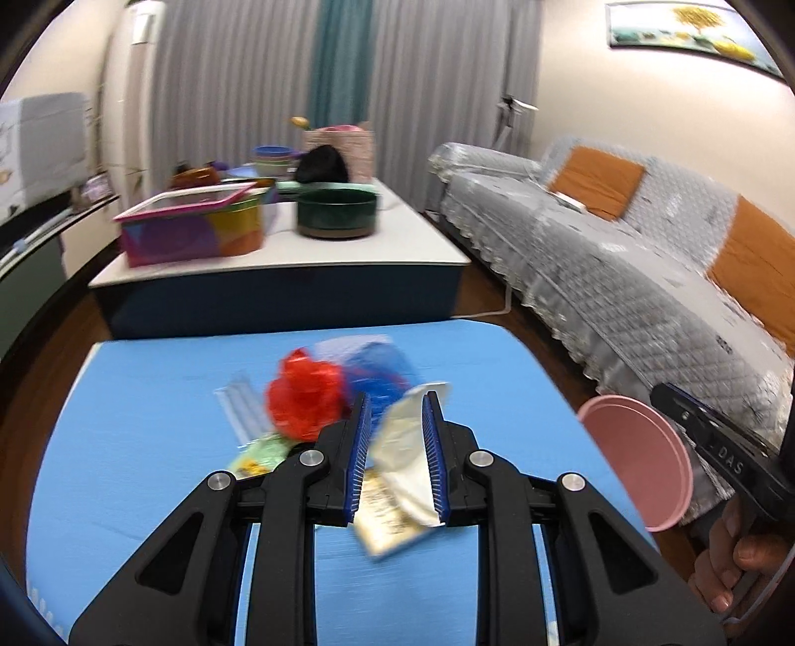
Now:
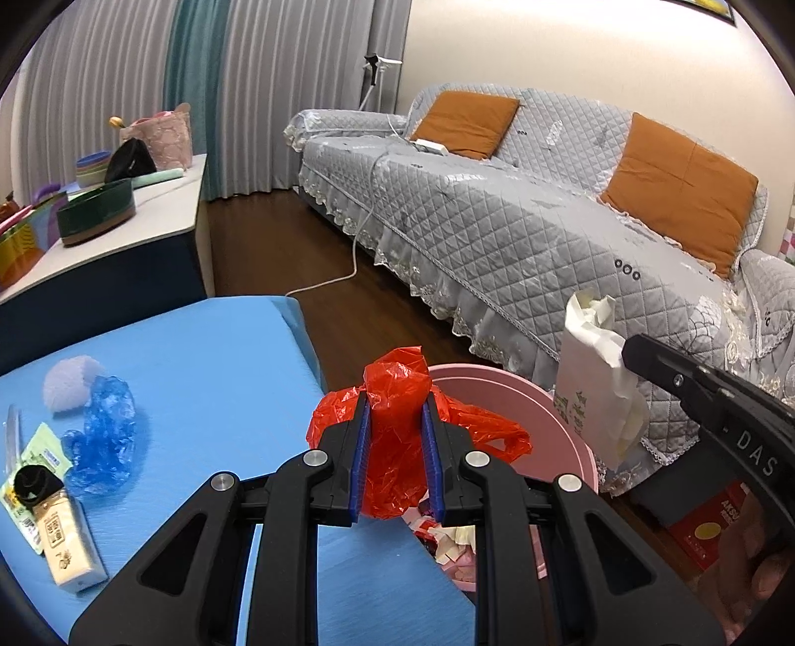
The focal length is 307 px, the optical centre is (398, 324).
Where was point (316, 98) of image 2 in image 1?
[455, 129]
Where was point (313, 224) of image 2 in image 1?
hidden
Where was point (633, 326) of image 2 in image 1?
[721, 387]
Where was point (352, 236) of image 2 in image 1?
[500, 275]
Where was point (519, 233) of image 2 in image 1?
[654, 304]
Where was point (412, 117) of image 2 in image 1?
[546, 165]
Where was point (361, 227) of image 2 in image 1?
[512, 269]
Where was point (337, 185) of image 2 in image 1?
[490, 225]
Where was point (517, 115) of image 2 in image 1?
[642, 182]
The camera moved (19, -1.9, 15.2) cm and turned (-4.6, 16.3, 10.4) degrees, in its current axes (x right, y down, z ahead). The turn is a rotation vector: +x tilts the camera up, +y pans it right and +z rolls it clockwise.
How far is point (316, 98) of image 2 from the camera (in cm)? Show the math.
Match in image 1: (455, 129)
Lens distortion: too large to triangulate
Estimated depth ≈ 167.1 cm
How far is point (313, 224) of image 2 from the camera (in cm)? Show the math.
Match in image 1: hidden, so can't triangulate
Estimated depth ≈ 144.8 cm
